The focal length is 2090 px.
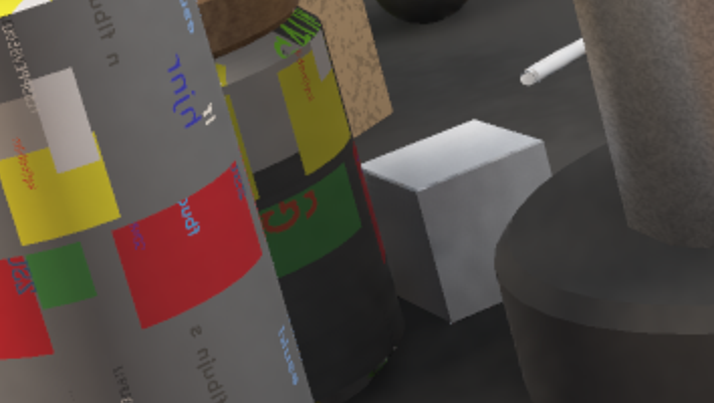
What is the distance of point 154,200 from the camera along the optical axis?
36.2 centimetres

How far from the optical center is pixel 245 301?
37.8 cm

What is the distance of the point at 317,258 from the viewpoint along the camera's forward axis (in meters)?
0.466

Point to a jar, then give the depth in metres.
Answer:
[89, 242], 0.358 metres

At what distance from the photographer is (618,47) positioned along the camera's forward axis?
1.357ft

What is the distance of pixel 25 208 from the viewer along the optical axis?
35.6cm
